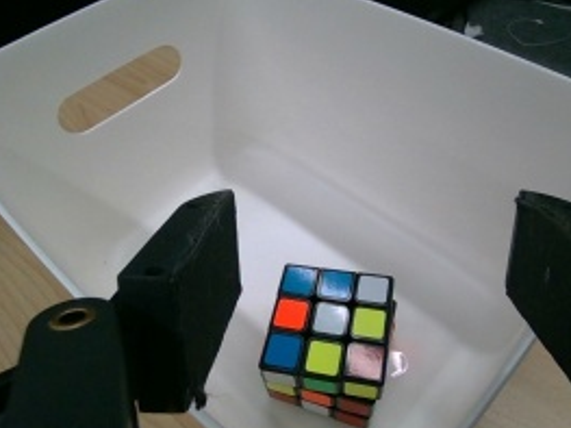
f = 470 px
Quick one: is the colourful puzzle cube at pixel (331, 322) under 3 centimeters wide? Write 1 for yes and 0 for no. 0
